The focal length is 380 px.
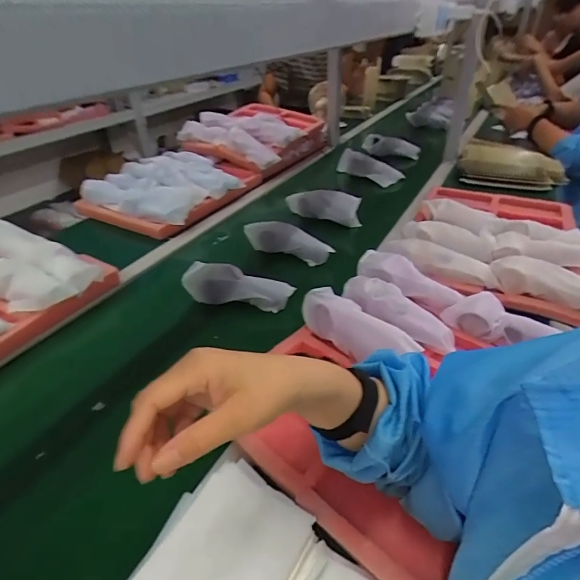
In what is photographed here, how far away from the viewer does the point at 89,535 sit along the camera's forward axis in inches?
15.57

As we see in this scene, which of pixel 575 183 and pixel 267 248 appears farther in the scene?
pixel 575 183

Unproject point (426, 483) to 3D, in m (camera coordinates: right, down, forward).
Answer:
(0.124, 0.176, 0.343)

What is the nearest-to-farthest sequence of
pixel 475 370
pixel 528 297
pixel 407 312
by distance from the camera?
pixel 475 370, pixel 407 312, pixel 528 297

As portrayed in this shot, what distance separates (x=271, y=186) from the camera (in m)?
1.13

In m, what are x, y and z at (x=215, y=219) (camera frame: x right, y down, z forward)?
(-0.197, -0.186, 0.989)

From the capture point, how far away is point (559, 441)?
20.3 cm

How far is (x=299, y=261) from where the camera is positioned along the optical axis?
0.83m

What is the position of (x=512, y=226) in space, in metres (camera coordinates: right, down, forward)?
(0.461, -0.131, 0.780)

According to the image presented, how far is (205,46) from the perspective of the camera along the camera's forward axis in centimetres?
37.8

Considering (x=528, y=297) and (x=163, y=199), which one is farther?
(x=163, y=199)

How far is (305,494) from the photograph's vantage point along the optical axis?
396 millimetres

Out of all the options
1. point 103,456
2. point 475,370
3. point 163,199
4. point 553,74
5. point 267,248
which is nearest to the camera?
point 475,370

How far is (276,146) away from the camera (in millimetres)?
1170

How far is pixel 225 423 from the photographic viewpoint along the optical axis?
0.803ft

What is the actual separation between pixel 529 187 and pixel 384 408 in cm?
100.3

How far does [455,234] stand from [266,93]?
4.329 ft

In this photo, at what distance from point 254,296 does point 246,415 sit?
0.42m

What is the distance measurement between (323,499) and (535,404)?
0.829ft

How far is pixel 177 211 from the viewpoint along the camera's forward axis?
0.91m

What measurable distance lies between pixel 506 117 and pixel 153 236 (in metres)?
1.30

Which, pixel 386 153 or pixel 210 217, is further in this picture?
pixel 386 153

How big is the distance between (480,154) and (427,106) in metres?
0.60
